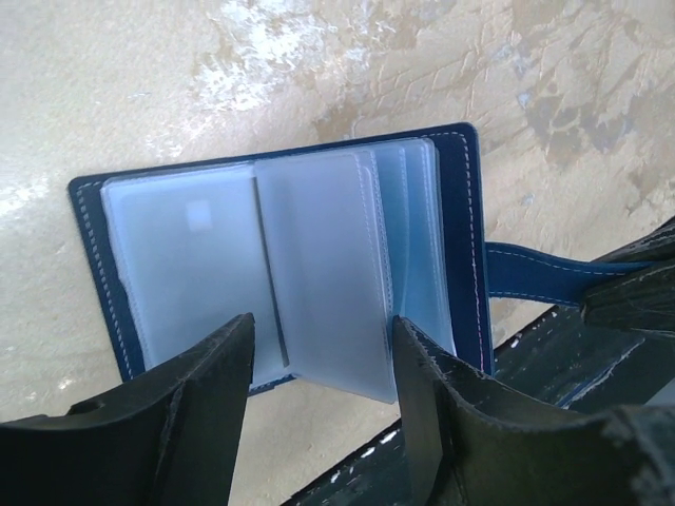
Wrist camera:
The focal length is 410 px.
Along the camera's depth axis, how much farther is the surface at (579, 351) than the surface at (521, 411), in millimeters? 197 millimetres.
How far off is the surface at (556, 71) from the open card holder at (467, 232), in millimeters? 149 millimetres.
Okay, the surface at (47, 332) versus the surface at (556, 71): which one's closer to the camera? The surface at (47, 332).
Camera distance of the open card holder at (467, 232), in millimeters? 135 millimetres.
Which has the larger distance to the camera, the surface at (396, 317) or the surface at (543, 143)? The surface at (543, 143).
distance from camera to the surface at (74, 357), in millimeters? 156 millimetres.
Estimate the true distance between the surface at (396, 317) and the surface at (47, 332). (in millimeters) 128 millimetres.
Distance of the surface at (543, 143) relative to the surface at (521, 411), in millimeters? 201 millimetres.
